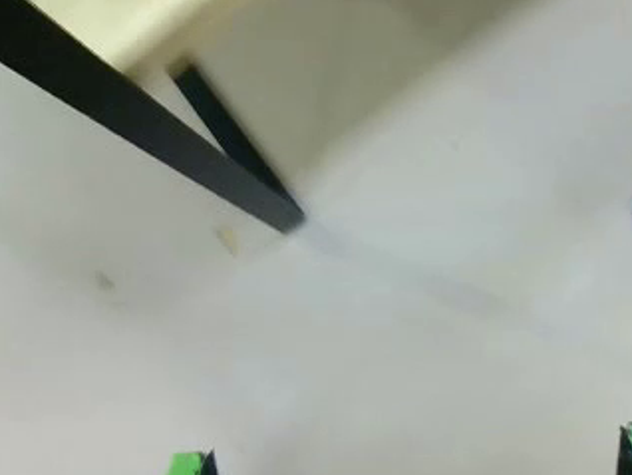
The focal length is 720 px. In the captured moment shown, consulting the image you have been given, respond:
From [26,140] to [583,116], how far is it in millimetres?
249

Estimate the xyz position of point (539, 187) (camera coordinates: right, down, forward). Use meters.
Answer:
(0.086, -0.019, 0.270)

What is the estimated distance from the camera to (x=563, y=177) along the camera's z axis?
0.268 metres

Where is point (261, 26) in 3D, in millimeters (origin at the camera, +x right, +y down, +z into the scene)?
(-24, -91, 305)

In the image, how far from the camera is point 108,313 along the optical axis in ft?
0.992

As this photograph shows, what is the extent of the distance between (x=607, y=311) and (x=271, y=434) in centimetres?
14.0

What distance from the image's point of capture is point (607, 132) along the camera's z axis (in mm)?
266

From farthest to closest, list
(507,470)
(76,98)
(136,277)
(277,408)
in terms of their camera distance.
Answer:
1. (136,277)
2. (277,408)
3. (507,470)
4. (76,98)

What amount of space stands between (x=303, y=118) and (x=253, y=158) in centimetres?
2.6

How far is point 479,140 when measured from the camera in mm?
277

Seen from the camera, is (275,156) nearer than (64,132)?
Yes

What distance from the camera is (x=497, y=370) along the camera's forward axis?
10.42 inches

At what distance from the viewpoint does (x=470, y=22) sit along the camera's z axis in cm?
28.4

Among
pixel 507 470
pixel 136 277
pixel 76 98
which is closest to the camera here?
pixel 76 98

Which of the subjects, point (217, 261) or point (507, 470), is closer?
point (507, 470)

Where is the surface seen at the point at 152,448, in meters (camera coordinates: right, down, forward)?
(-0.070, 0.088, 0.291)

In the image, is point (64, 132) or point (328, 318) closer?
point (328, 318)

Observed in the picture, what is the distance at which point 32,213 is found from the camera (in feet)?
1.043

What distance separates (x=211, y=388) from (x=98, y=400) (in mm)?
54

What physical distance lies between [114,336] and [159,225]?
0.169 ft

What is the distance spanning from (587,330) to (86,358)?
0.208 metres

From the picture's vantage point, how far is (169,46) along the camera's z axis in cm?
14.0

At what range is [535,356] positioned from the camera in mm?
262
